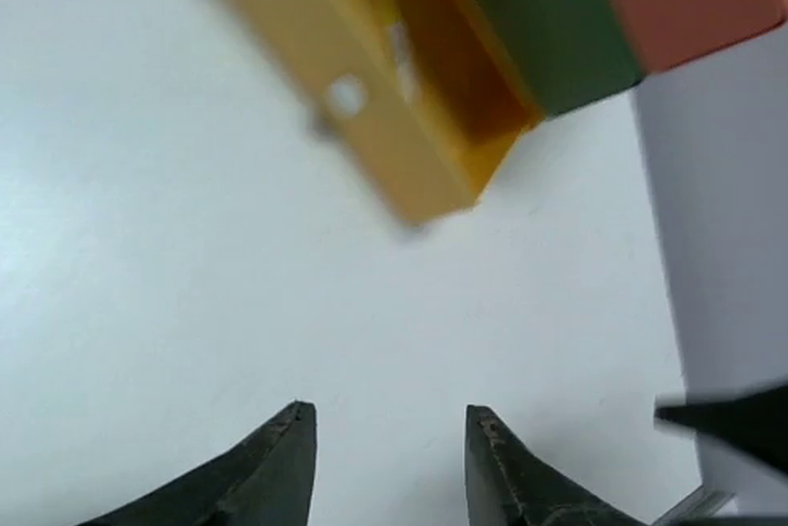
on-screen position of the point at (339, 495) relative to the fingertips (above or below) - below
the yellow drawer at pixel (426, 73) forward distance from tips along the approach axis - 0.33 m
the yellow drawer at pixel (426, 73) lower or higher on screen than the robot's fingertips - higher
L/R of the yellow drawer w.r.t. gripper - right
